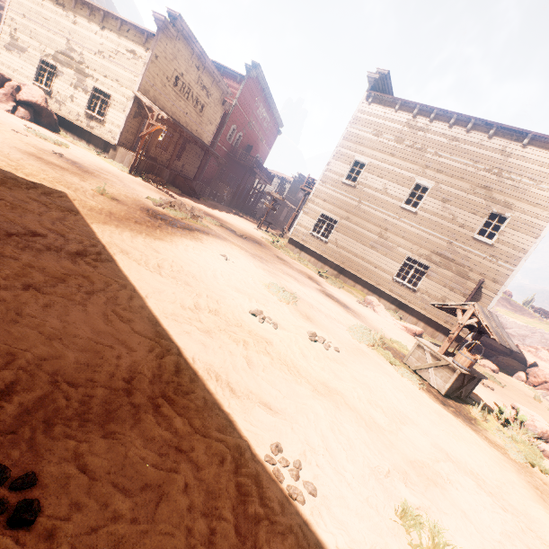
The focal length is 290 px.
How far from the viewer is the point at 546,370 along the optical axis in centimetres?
1638

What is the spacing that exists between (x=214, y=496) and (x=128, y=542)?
609 mm

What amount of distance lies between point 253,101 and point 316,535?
112ft

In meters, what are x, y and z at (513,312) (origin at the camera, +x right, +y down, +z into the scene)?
(41.07, 6.48, 50.12)

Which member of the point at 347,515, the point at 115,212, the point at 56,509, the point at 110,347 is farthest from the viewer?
the point at 115,212

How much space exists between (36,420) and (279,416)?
7.15 ft

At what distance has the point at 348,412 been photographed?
3955 millimetres

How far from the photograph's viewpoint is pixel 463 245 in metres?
15.4

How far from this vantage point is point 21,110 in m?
14.6

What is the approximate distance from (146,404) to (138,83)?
63.1 feet

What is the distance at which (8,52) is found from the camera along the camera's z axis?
17299 mm

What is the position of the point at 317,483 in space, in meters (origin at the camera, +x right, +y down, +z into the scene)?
(0.39, 1.89, 2.61)

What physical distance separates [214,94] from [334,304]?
20.8m

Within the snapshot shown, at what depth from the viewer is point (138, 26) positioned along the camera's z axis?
15480 mm

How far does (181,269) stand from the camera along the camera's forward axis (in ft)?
19.4

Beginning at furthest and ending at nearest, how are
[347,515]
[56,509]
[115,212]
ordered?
1. [115,212]
2. [347,515]
3. [56,509]

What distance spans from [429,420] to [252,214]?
29.4m

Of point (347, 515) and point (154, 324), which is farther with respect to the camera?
point (154, 324)

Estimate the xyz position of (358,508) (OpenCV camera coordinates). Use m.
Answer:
(0.75, 2.08, 2.58)

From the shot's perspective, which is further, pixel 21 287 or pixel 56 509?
pixel 21 287

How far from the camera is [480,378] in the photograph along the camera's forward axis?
7.77 meters

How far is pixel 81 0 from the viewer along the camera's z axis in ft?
52.0
